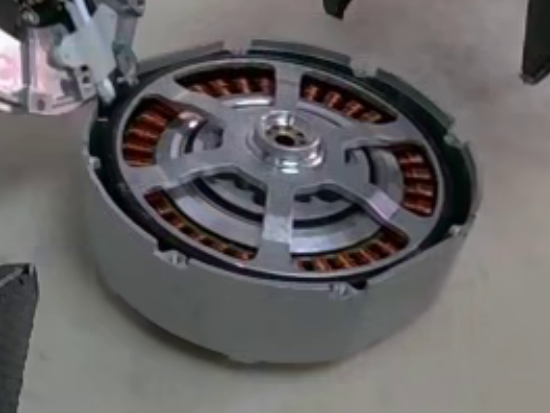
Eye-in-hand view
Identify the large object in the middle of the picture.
It is a round grey electric motor with a spoked metal top.
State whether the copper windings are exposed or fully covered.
The copper windings are exposed through the gaps between the spokes.
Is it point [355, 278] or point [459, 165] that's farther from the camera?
point [459, 165]
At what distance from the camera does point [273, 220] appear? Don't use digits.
seventeen centimetres
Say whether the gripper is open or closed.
It looks open.
